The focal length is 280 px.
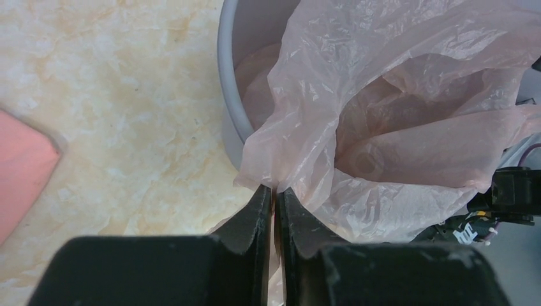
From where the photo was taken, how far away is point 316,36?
149mm

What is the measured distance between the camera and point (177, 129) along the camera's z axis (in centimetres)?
41.6

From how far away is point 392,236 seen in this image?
183 mm

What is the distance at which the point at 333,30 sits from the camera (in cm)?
15.2

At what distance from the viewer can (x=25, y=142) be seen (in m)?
0.344

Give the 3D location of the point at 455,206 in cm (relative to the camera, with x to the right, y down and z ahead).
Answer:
(13.1, 3.9, 19.8)

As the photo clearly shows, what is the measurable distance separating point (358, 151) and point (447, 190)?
96mm

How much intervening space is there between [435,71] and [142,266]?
259mm

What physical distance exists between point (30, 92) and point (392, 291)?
0.492m

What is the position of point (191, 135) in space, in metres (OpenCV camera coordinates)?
(-0.127, -0.027, 0.421)

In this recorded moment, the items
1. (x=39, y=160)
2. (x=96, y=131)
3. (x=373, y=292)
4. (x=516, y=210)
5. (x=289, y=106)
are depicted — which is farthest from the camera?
(x=516, y=210)

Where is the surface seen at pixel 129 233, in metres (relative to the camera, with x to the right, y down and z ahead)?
(-0.203, 0.112, 0.382)

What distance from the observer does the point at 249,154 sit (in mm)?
136

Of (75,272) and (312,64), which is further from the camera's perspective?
(312,64)

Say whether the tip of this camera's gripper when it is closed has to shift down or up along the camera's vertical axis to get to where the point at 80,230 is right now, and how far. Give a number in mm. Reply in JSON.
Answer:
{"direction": "down", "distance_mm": 85}

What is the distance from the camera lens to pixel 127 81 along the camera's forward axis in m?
0.405

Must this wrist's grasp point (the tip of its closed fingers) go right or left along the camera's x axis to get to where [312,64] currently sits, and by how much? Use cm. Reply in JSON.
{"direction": "right", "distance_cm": 2.0}

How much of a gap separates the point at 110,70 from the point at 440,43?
1.365 feet

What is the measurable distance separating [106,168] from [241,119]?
12.16 inches

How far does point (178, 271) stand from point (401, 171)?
0.256 m

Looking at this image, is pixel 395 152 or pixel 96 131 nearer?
pixel 395 152

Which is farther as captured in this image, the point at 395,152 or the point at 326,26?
the point at 395,152

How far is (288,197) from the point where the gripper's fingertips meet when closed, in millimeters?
32

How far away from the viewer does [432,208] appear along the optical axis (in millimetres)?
190

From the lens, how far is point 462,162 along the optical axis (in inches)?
8.72

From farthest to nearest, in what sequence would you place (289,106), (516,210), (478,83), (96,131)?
(516,210)
(96,131)
(478,83)
(289,106)

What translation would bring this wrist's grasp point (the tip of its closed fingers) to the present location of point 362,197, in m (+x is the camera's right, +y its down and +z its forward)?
(0.055, 0.009, 0.026)
